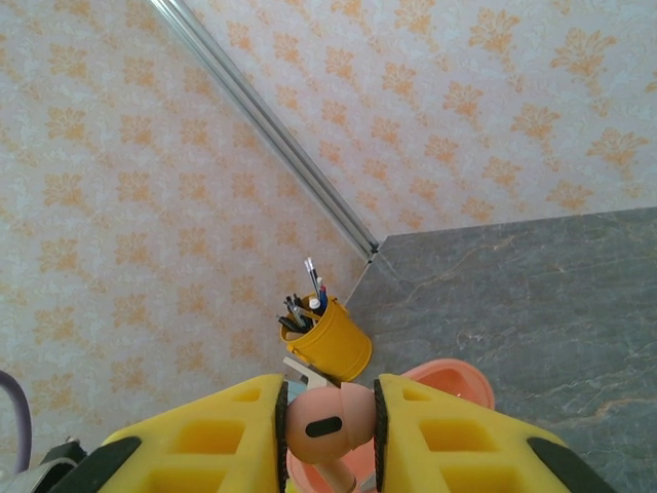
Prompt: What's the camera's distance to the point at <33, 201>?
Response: Looks like 540 millimeters.

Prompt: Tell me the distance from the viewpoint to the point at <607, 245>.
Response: Around 497 millimeters.

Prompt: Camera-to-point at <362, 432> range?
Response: The camera is 87 millimeters from the point at <362, 432>.

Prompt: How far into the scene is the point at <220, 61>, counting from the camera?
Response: Looks like 705 millimeters.

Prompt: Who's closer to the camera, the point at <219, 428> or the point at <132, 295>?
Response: The point at <219, 428> sits closer.

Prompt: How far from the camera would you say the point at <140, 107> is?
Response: That's 635 millimeters.

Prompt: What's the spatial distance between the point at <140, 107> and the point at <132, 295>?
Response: Close to 297 millimeters.

